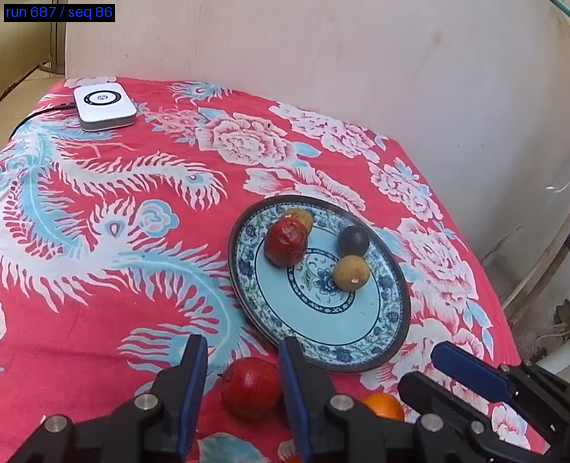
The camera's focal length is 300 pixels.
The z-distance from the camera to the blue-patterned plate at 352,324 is 203 millimetres.
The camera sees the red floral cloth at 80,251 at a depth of 161 millimetres.
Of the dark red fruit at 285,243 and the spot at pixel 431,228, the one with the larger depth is the spot at pixel 431,228.
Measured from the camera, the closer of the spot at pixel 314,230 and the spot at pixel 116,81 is the spot at pixel 314,230.
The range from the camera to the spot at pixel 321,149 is 375 millimetres.
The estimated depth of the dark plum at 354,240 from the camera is 233 millimetres.
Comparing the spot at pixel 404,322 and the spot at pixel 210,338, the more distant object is the spot at pixel 404,322.
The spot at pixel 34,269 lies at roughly 139 millimetres from the camera.
